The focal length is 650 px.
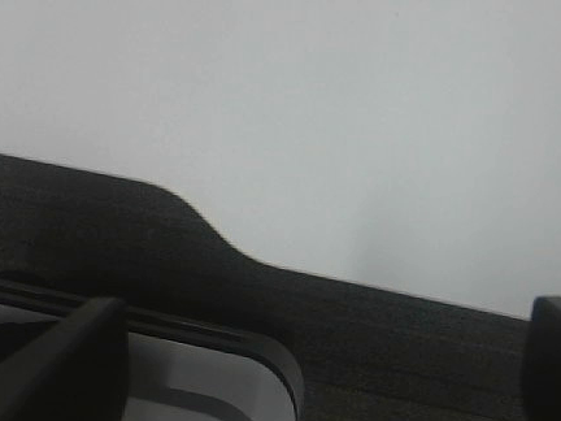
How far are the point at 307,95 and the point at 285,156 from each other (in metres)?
0.028

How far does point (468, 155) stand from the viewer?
0.891 ft

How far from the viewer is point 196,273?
1.106m

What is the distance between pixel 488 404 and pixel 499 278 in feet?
2.913

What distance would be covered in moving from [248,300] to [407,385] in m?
0.296

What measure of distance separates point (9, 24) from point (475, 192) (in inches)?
8.59

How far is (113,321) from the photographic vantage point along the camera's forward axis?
0.372ft

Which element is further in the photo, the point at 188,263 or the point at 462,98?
the point at 188,263

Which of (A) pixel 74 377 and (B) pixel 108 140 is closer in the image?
(A) pixel 74 377

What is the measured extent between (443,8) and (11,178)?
100.9 cm

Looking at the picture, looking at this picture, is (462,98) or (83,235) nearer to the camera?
(462,98)

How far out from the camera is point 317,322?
108.9cm

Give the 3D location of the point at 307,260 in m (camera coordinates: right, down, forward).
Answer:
(0.012, 0.021, 0.280)

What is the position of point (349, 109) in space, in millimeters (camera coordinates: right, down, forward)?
(30, -44, 278)

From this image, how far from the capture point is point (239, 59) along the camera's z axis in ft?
0.931

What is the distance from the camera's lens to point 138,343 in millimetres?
752

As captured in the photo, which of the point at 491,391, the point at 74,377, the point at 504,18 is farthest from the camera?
the point at 491,391

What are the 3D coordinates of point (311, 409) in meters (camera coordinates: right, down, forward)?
(0.052, 0.330, 1.100)

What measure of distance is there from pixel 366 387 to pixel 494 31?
898 mm

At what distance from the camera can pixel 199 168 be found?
0.937 ft

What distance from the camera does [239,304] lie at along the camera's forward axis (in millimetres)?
1102

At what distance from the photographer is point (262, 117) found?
0.927ft

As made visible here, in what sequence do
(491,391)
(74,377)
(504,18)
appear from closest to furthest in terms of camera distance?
1. (74,377)
2. (504,18)
3. (491,391)
